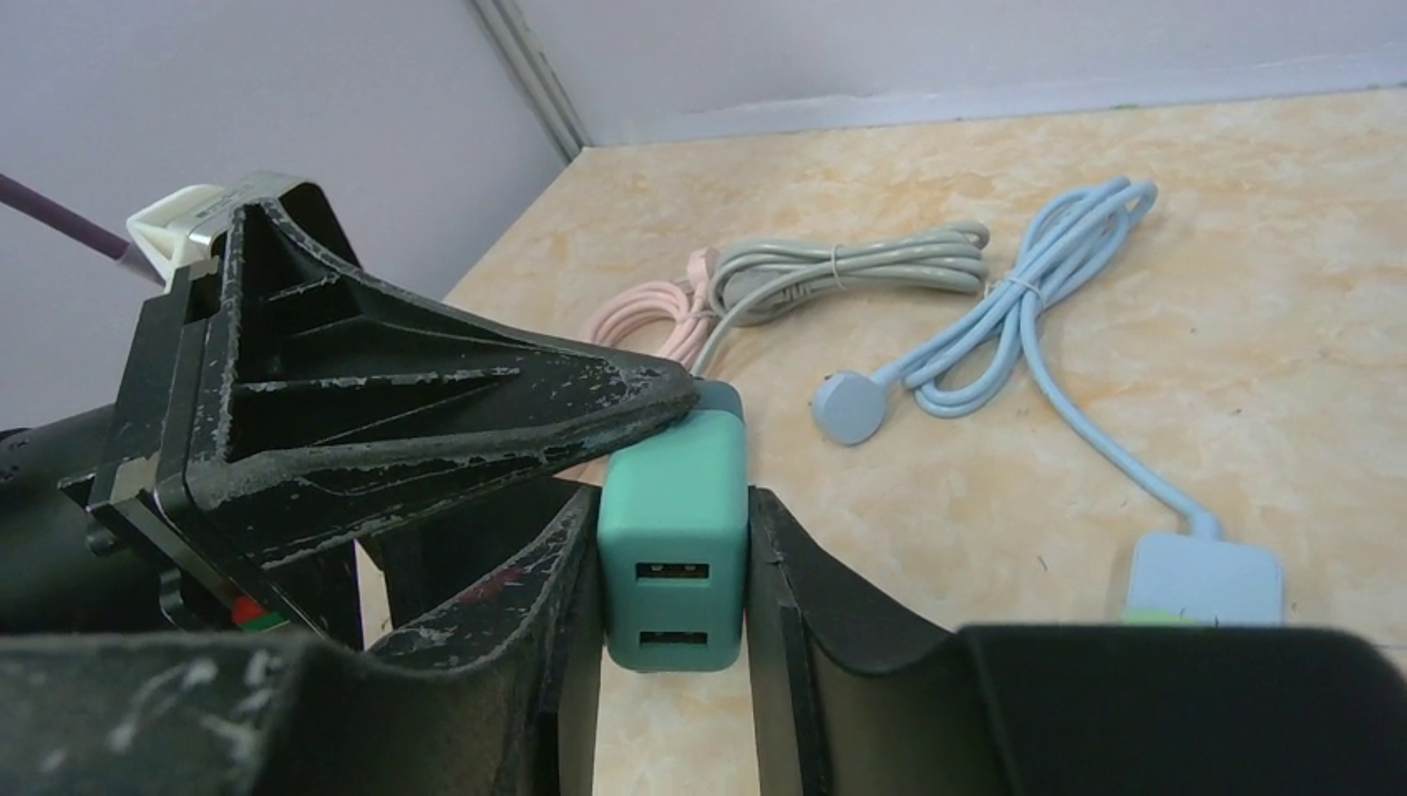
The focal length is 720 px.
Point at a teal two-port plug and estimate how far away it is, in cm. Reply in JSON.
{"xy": [671, 523], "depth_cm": 11.8}
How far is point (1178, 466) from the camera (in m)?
0.306
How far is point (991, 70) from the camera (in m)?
0.538
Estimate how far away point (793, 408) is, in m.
0.418
